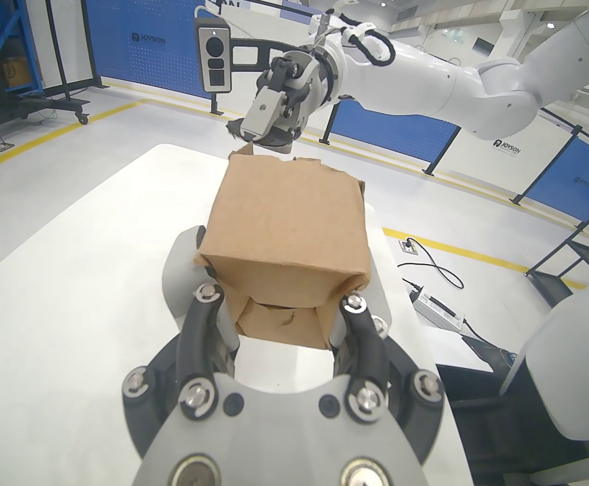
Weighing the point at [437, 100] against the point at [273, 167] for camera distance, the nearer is the point at [273, 167].
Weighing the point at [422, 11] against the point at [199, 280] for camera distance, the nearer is the point at [199, 280].
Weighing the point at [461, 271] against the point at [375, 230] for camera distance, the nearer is the point at [375, 230].
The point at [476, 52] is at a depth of 147.9in.
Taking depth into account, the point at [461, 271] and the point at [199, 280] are 78.9in apart.
